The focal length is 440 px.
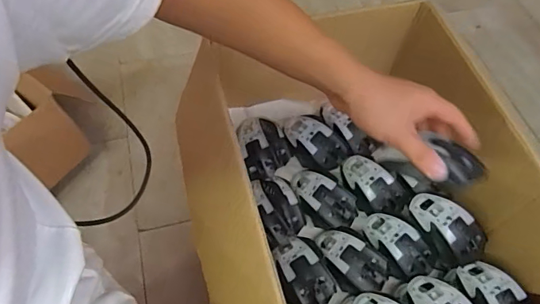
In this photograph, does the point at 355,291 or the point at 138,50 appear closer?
the point at 355,291

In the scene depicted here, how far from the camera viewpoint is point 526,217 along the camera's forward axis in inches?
22.86

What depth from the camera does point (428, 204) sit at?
0.645m

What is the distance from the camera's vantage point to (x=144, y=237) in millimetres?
1110

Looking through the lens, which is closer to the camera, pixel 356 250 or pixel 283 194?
pixel 356 250

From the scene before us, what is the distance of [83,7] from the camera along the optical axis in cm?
25.4

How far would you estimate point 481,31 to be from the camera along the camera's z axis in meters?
1.493

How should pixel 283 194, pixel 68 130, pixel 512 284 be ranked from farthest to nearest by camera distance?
pixel 68 130 → pixel 283 194 → pixel 512 284

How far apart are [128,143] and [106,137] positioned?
0.208ft

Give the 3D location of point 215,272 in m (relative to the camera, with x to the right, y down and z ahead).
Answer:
(-0.071, 0.157, 0.573)

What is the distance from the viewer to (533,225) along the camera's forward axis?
1.869ft

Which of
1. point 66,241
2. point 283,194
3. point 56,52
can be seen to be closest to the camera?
point 56,52

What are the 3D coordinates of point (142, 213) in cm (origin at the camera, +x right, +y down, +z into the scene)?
(-32.7, 15.8, 112.8)

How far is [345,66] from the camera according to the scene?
1.355ft

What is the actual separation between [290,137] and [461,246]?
1.027 ft

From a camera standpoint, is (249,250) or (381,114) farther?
(249,250)

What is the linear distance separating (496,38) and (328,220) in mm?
1145

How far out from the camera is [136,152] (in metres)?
1.246

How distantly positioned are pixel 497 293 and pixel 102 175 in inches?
39.50

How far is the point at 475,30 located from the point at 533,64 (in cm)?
21.6

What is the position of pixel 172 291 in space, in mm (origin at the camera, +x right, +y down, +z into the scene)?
(-233, 334, 1049)

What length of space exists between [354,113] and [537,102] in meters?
1.151

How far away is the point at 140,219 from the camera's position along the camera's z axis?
112.4 centimetres
